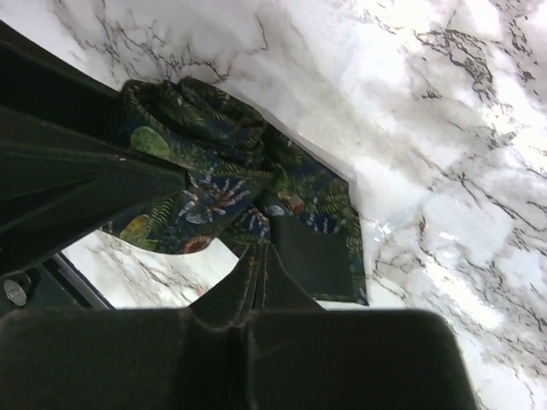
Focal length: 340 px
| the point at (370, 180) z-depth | 17.4cm |
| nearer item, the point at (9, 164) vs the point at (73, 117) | The point at (9, 164) |
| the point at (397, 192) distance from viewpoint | 17.1cm |
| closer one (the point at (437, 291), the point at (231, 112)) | The point at (231, 112) |
